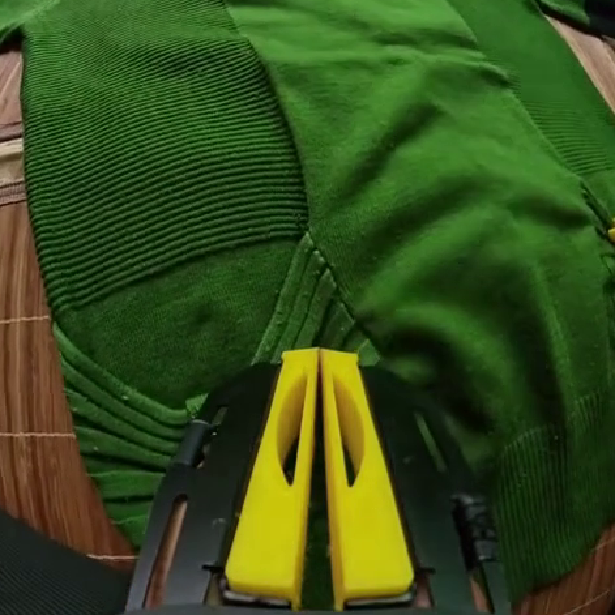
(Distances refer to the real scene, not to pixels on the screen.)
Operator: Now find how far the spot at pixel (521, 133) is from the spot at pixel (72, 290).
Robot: 312mm.
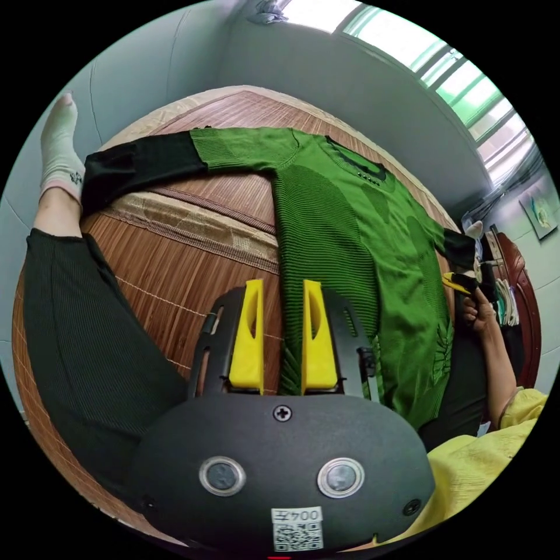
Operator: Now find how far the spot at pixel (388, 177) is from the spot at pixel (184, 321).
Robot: 672mm.
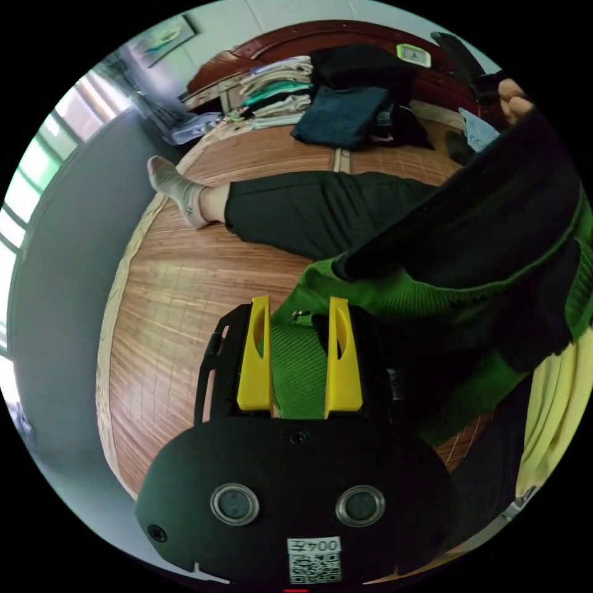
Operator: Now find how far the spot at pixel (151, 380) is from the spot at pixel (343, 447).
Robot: 429mm.
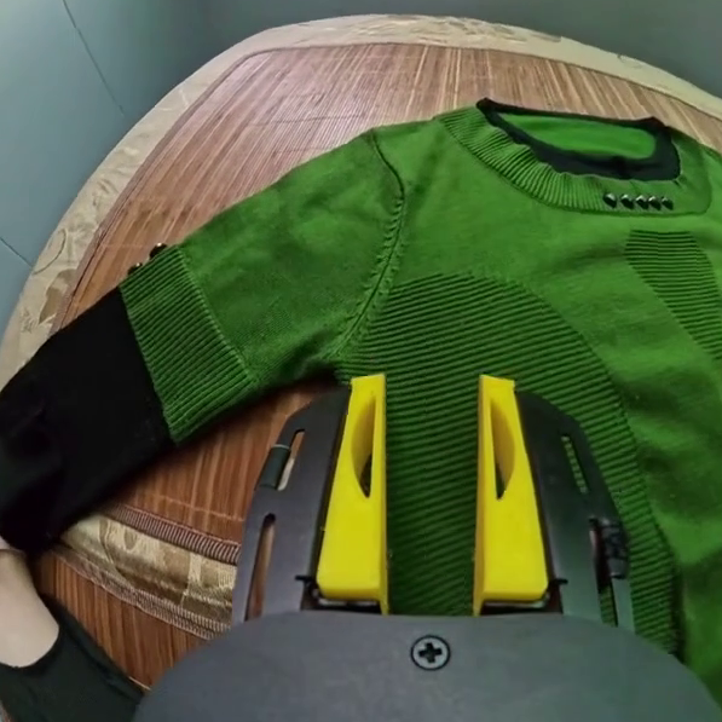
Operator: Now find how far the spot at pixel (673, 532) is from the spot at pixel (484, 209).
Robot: 250mm.
